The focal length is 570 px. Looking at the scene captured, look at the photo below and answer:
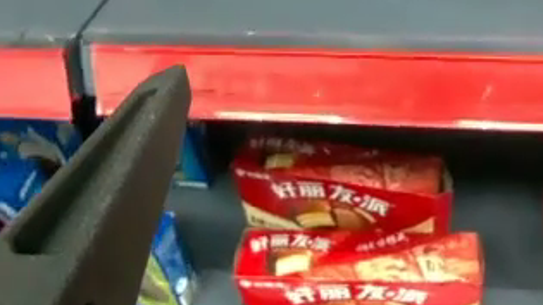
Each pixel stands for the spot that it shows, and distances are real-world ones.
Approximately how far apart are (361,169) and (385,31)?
324 millimetres

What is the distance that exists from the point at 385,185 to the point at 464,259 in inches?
4.35

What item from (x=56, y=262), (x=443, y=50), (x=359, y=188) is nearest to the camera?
(x=56, y=262)

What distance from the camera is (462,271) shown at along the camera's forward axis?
1.752 feet

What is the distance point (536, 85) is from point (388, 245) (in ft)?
1.017

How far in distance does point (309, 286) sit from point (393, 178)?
142mm

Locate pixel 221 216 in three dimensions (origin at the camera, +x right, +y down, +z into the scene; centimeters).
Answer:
(-5.8, 7.9, 74.3)

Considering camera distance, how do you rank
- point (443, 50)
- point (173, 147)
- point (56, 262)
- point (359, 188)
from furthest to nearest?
point (359, 188)
point (443, 50)
point (173, 147)
point (56, 262)

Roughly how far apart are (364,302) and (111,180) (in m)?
0.514

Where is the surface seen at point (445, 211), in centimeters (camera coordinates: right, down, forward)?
(18.9, 6.5, 60.1)

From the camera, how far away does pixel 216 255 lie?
0.710 metres

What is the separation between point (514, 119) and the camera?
0.299 m

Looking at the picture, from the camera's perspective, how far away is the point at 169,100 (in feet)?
0.369

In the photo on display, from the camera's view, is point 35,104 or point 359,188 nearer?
point 35,104

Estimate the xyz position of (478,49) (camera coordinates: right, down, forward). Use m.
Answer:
(0.111, -0.055, 0.289)

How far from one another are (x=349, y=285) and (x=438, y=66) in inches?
12.20

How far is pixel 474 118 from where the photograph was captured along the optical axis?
11.93 inches

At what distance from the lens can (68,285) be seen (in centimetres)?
7.8

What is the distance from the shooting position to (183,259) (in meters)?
0.652

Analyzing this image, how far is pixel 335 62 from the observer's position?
0.305m

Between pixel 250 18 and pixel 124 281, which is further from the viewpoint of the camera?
pixel 250 18

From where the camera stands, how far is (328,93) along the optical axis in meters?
0.314
